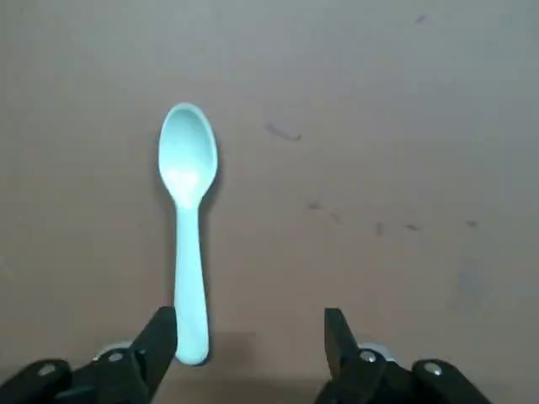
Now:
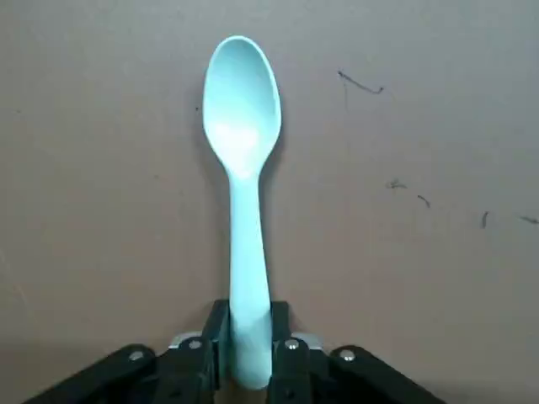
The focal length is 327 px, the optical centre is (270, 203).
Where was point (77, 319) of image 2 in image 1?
[72, 323]
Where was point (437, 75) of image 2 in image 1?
[338, 125]
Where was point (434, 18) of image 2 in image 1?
[333, 85]
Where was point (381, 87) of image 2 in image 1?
[299, 136]
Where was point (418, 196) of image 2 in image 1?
[330, 213]
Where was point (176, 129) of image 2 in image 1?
[145, 170]
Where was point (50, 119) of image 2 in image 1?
[42, 165]
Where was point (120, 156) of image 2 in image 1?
[101, 192]
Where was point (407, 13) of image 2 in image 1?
[313, 80]
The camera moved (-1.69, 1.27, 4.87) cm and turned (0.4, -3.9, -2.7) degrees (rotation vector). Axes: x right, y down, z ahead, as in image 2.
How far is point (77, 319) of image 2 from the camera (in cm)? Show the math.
In image 1: (72, 323)
Lens distortion: small
Corrected for the turn = (72, 323) rotated by (-0.4, 3.9, 2.7) degrees = (96, 312)
Parallax in x = 96 − 77 = 19 px
Pixels from centre = 96 − 270 = -174 px
Depth = (focal length × move right − pixels from centre × move ahead) ÷ parallax = (327 × (-1.69) − (-174) × 4.87) ÷ 19 = (-552.63 − (-847.38)) ÷ 19 = 294.75 ÷ 19 = 15.5 cm
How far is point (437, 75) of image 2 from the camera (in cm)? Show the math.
In image 1: (338, 125)
Lens distortion: small
Corrected for the turn = (338, 125) rotated by (-0.4, 3.9, 2.7) degrees = (365, 130)
Parallax in x = 365 − 437 = -72 px
Pixels from centre = 365 − 270 = 95 px
Depth = (focal length × move right − pixels from centre × move ahead) ÷ parallax = (327 × (-1.69) − 95 × 4.87) ÷ (-72) = (-552.63 − 462.65) ÷ (-72) = -1015.28 ÷ (-72) = 14.1 cm
